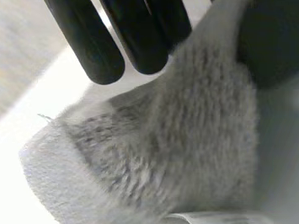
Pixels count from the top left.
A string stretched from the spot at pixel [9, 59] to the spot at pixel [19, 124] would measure 13 centimeters.
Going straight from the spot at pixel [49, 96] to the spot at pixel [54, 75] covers 8 centimeters.
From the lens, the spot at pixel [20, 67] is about 66 centimeters away.
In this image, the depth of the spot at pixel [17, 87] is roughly 66 centimeters.
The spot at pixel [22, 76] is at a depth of 66 centimeters.
